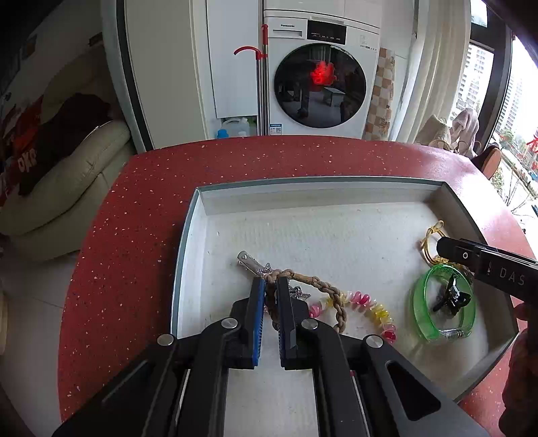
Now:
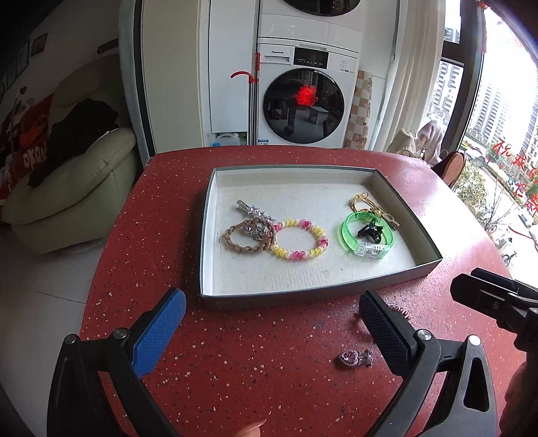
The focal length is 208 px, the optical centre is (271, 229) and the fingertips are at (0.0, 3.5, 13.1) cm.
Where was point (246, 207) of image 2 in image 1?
[255, 265]
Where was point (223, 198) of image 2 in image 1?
[215, 240]
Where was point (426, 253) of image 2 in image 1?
[504, 327]
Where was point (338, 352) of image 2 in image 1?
out of view
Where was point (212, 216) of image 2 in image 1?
[196, 279]
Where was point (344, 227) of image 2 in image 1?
[416, 297]
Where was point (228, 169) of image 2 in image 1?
[220, 187]
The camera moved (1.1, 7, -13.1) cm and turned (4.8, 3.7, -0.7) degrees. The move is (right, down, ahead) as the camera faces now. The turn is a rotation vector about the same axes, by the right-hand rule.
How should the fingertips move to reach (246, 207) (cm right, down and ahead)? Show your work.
Match in image 1: (255, 265)
Lens distortion: small
Without the rotation = (255, 265) rotated by (-4.8, -3.7, 0.7) degrees = (240, 283)
Disparity in y = 283 − 207 = 76 px
Pixels from centre = 283 − 229 = 54 px
Depth = (focal length × move down − pixels from centre × move ahead) / disparity = (208 × 7 − 54 × (-13.1)) / 76 = (1456 − (-707.4)) / 76 = 2163.4 / 76 = 28.5 cm
Right of the camera ≈ -3.4 cm
Down from the camera ≈ -3.2 cm
Offset = (right, down, depth) − fingertips = (-3.4, -3.2, 28.5) − (0.0, 3.5, 13.1) = (-3.4, -6.7, 15.4) cm
Between the fingers? no
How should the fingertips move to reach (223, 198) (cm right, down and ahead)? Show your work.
Match in image 1: (215, 240)
Lens distortion: small
Without the rotation = (215, 240) rotated by (-4.8, -3.7, 0.7) degrees = (200, 257)
Disparity in y = 257 − 198 = 59 px
Pixels from centre = 257 − 229 = 28 px
Depth = (focal length × move down − pixels from centre × move ahead) / disparity = (208 × 7 − 28 × (-13.1)) / 59 = (1456 − (-366.8)) / 59 = 1822.8 / 59 = 30.9 cm
Right of the camera ≈ -7.4 cm
Down from the camera ≈ -4.8 cm
Offset = (right, down, depth) − fingertips = (-7.4, -4.8, 30.9) − (0.0, 3.5, 13.1) = (-7.4, -8.3, 17.8) cm
Between the fingers? no
